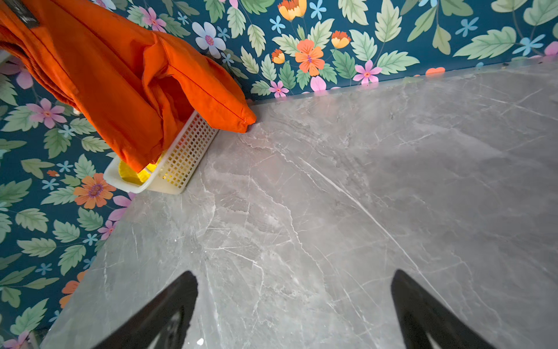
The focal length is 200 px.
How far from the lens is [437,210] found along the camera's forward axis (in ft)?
0.882

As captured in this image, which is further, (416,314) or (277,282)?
(277,282)

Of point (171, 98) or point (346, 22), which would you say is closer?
point (346, 22)

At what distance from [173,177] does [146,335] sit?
1.628 feet

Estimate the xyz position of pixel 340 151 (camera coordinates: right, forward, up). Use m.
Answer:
(0.095, 0.383, 0.032)

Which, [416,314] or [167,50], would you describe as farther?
[167,50]

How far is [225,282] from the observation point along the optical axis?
13.74 inches

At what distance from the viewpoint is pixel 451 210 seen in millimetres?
262

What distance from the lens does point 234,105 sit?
1.573ft

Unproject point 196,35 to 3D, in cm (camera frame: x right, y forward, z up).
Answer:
(-25.0, 50.9, 32.7)

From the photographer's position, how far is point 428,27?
346 mm

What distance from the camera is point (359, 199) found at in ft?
1.054

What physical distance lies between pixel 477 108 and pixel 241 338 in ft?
1.642

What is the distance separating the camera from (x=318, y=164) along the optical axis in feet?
1.277

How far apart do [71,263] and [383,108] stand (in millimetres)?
930

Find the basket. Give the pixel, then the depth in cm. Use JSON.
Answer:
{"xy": [187, 157], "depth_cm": 51.3}

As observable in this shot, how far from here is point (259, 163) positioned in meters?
0.461

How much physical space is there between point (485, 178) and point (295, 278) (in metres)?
0.299
